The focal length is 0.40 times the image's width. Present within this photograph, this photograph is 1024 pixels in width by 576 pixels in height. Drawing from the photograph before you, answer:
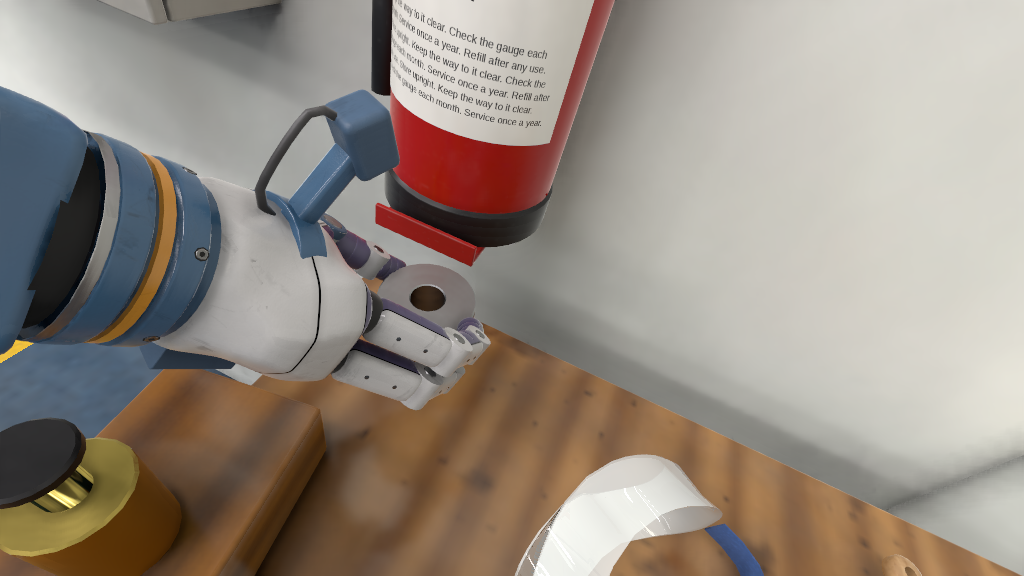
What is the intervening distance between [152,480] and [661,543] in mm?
319

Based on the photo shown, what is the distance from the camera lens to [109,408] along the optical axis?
108.4 centimetres

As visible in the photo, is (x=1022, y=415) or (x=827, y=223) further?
(x=1022, y=415)

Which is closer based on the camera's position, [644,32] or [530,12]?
[530,12]

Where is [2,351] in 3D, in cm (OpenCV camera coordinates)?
(-11.7, 1.5, 9.9)

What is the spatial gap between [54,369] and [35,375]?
0.117ft

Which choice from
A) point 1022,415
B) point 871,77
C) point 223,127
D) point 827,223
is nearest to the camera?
point 871,77

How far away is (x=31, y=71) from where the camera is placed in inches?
27.42

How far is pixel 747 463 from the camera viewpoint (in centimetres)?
38.8

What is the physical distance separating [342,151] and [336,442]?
9.49 inches

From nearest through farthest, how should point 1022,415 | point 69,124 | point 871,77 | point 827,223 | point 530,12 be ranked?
1. point 69,124
2. point 530,12
3. point 871,77
4. point 827,223
5. point 1022,415

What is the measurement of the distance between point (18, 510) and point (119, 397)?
1.272 m

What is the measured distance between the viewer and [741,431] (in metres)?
0.608

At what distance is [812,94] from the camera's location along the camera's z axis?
34.7 cm

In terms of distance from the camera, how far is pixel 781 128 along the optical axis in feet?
1.209

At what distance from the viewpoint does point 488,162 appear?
1.007ft

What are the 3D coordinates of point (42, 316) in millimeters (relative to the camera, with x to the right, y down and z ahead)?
(-116, 7, 107)

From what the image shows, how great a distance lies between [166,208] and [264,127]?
0.562m

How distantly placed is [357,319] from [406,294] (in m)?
0.112

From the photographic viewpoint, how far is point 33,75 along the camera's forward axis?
2.299ft

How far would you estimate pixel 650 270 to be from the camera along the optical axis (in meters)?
0.501

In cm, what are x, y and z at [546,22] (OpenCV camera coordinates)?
(2.0, -15.2, 24.8)
